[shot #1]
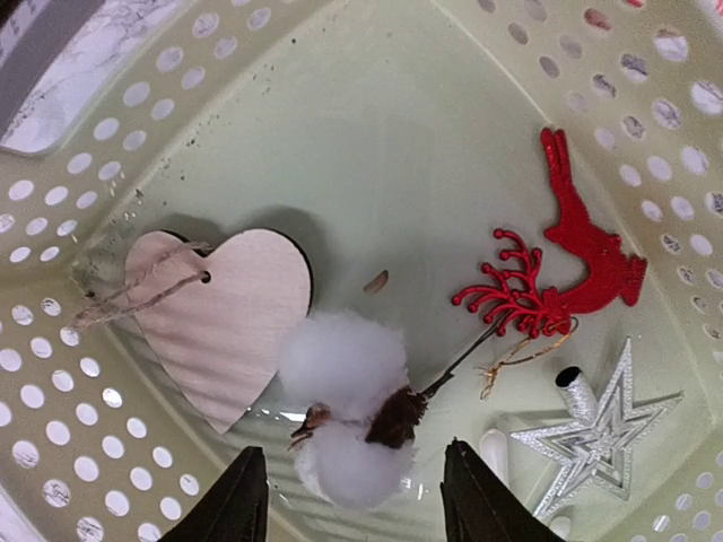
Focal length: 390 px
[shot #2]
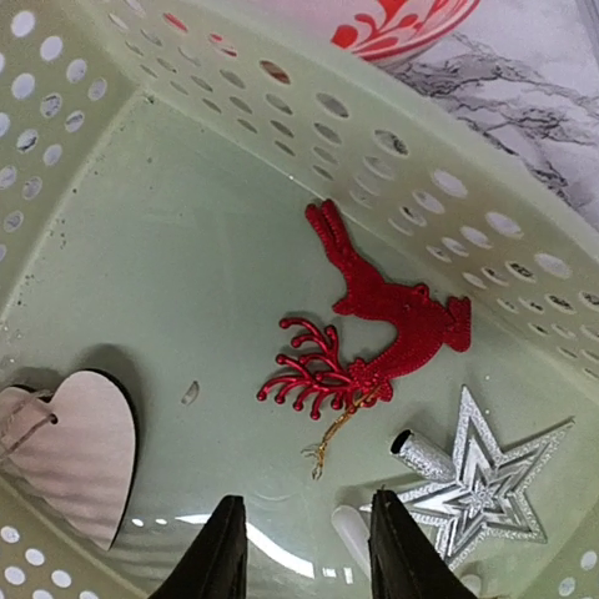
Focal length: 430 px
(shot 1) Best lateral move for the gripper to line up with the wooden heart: left.
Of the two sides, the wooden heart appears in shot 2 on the left.
